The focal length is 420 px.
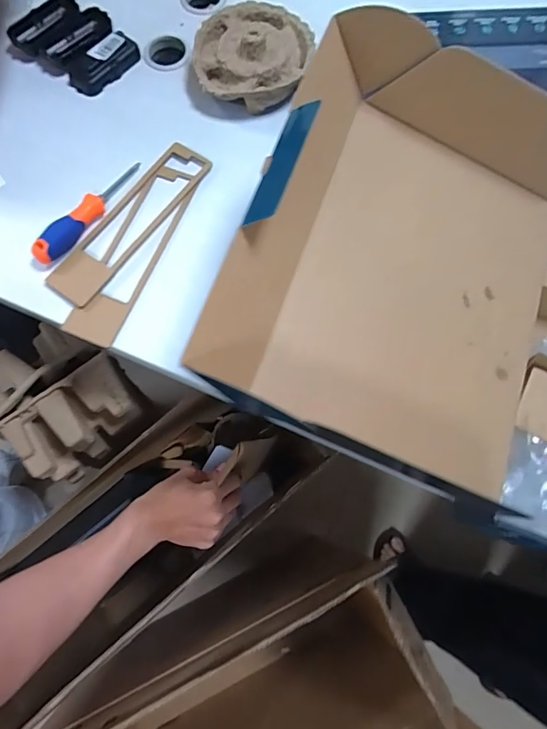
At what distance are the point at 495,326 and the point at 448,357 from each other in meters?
0.06

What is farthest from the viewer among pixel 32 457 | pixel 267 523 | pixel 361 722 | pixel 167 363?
pixel 267 523

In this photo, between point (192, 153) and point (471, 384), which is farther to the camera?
point (192, 153)

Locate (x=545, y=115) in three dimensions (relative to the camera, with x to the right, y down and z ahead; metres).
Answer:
(0.222, -0.209, 0.392)

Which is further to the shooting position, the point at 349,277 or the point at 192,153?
the point at 192,153

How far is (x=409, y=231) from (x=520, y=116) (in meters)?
0.14

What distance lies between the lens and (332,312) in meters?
0.36

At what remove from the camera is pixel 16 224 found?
55.0 cm

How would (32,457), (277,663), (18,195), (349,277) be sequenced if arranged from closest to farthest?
(349,277)
(18,195)
(32,457)
(277,663)

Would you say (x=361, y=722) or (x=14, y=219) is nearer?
(x=14, y=219)

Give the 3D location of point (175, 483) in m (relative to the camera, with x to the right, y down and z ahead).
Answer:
(-0.118, 0.139, 0.468)

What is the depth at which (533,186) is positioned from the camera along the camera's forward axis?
455 mm

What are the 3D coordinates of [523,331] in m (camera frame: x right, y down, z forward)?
(0.225, -0.030, 0.424)

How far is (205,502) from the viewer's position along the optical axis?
456 millimetres

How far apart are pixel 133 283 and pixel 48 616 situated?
357 millimetres

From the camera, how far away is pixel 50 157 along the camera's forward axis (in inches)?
20.62

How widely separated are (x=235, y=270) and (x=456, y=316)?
21.6 centimetres

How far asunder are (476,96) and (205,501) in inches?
18.17

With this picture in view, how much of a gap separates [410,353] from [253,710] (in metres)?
0.88

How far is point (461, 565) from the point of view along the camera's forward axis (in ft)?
3.34

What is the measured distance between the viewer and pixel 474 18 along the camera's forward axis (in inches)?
21.35

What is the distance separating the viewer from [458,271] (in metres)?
0.40

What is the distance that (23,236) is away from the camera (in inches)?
21.92
